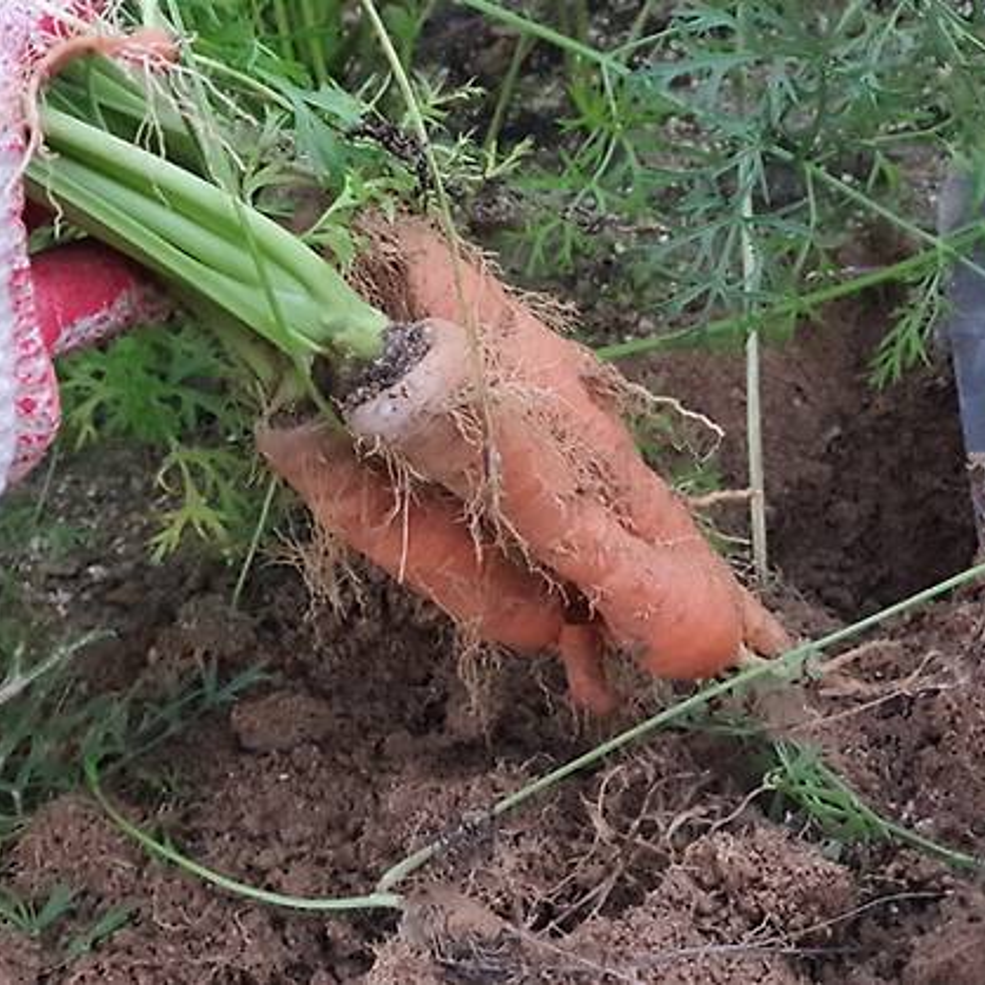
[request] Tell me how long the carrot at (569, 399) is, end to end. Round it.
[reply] about 0.12 m
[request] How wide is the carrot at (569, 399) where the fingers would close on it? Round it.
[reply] about 0.04 m
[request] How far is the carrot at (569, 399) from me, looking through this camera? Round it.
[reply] about 0.59 m
